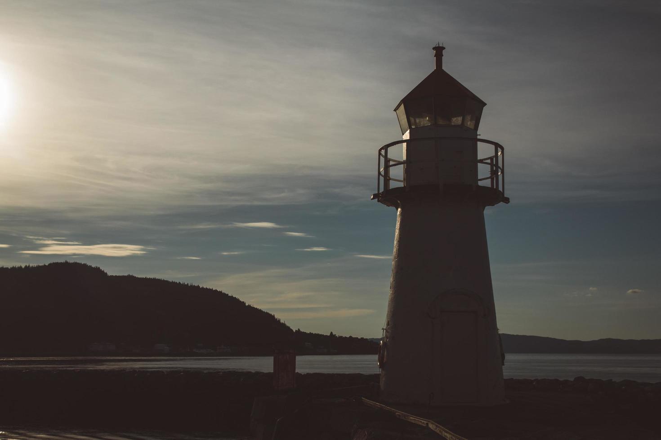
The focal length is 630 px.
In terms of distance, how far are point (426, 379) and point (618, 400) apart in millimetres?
5136

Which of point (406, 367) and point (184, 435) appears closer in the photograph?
point (406, 367)

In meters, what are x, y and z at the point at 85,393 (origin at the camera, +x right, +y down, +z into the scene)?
(-13.90, 9.84, 35.94)

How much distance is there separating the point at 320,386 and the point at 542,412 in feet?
28.5

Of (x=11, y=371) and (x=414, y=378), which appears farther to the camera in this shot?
(x=11, y=371)

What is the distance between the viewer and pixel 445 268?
1379 centimetres

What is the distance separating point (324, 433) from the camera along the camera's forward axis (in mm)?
13008

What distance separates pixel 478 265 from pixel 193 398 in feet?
70.7

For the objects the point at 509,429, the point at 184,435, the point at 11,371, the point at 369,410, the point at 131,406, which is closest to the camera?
the point at 509,429

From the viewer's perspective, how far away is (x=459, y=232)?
45.9 ft

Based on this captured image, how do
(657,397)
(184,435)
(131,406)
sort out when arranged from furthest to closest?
1. (131,406)
2. (184,435)
3. (657,397)

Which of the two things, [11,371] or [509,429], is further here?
[11,371]

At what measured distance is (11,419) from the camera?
28.2 meters

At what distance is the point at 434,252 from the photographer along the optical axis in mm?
13914

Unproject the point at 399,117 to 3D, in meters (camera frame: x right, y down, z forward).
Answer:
(1.64, -2.44, 15.09)

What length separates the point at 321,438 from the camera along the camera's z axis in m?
12.9

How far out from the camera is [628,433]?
1001 centimetres

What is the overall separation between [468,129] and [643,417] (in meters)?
6.97

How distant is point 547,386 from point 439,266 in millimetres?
7093

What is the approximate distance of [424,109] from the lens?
14336 millimetres

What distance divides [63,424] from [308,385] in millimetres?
11623

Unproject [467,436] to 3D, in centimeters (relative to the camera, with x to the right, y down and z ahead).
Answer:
(209, 329, 961)

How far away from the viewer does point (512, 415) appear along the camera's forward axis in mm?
11930
